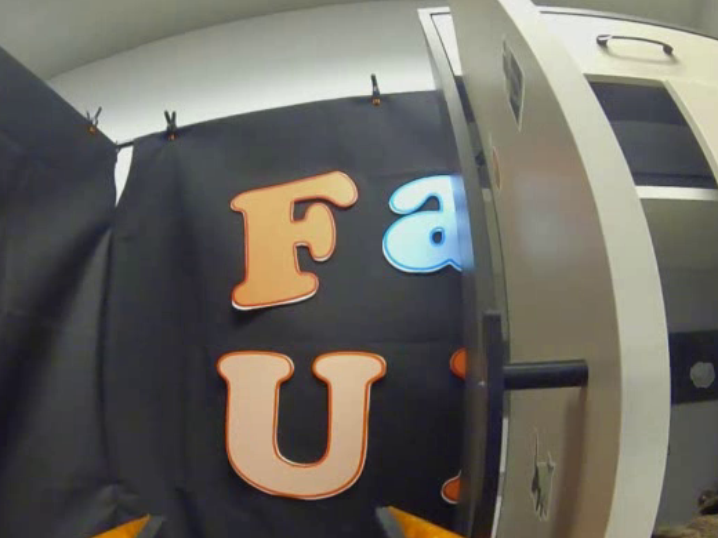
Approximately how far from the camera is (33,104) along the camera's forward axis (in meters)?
0.686

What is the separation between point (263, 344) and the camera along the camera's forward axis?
0.839 metres

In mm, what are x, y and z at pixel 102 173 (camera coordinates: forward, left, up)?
(926, 605, 287)

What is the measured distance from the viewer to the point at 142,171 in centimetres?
97.0

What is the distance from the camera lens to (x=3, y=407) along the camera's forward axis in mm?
507

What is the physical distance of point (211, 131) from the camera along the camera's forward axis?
996 millimetres

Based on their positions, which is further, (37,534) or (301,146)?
(301,146)

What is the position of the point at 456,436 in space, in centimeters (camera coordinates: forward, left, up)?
(74.1, -19.0, -33.6)

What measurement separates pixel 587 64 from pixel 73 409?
1.027 meters

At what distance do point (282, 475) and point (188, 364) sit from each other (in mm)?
330

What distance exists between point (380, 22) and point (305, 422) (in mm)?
1806

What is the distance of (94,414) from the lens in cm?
69.7

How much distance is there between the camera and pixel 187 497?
77.6cm

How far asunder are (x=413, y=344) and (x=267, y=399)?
0.307 meters

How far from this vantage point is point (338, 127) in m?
0.932

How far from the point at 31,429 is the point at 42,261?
1.187 feet

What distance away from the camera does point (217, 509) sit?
0.766 meters

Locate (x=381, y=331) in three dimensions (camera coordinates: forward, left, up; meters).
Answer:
(0.810, -0.044, -0.130)

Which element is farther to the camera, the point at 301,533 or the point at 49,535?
the point at 301,533

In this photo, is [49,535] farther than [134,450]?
No

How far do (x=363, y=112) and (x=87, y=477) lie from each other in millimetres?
1041
